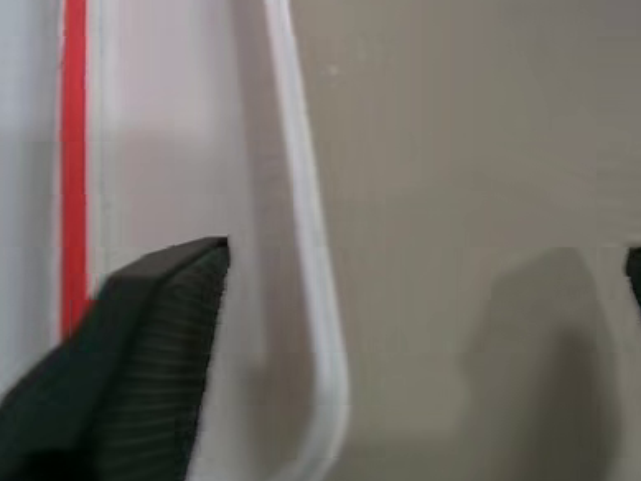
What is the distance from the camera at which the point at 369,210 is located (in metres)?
0.120

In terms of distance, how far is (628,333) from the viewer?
0.340ft

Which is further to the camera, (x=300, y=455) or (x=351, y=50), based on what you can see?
(x=351, y=50)

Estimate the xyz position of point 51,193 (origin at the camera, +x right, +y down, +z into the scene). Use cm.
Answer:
(-5.1, -0.9, 12.8)

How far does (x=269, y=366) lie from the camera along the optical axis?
0.351 ft

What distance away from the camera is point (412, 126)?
0.125 metres

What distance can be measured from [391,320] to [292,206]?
0.027 meters

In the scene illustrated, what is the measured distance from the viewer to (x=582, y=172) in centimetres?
11.6

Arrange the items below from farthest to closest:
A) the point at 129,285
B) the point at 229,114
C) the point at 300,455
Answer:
the point at 229,114 > the point at 300,455 > the point at 129,285

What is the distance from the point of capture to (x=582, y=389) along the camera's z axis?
0.102 metres

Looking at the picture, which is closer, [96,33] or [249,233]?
[249,233]

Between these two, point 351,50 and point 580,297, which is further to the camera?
point 351,50

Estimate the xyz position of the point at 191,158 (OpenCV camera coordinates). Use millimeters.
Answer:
(-24, -16, 127)

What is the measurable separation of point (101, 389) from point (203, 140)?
0.072 m

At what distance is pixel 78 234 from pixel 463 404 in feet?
0.243

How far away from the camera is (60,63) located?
138mm

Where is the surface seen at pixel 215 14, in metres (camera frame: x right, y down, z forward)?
(-0.022, -0.049, 0.140)

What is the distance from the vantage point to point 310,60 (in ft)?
0.447

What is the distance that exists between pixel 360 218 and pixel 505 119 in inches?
1.36

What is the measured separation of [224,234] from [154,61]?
4.4 centimetres

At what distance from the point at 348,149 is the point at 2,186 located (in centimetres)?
6.7

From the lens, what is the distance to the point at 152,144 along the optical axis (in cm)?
12.9

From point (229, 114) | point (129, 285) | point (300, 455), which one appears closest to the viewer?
point (129, 285)
